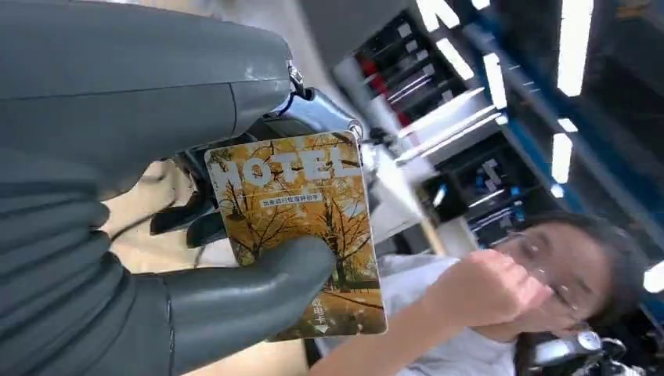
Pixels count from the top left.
[request] How far do you reckon the surface at (488, 359) is from the surface at (175, 179)?
(A) 48.8cm (B) 25.9cm
[reply] (A)
[request] What's the depth of the surface at (488, 359) in this frame?
(A) 14.3cm (B) 82.4cm (C) 25.6cm (D) 45.9cm
[reply] (D)
[request] What is the depth value of the surface at (141, 245)?
(A) 50.5cm (B) 34.3cm
[reply] (B)
[request] Let me know the depth of the surface at (581, 340).
(A) 483.2cm (B) 132.0cm (C) 252.6cm (D) 69.0cm
[reply] (B)
[request] Depth of the surface at (175, 179) from the viewer?
(A) 177.3cm (B) 87.8cm (C) 43.5cm (D) 357.9cm
[reply] (C)
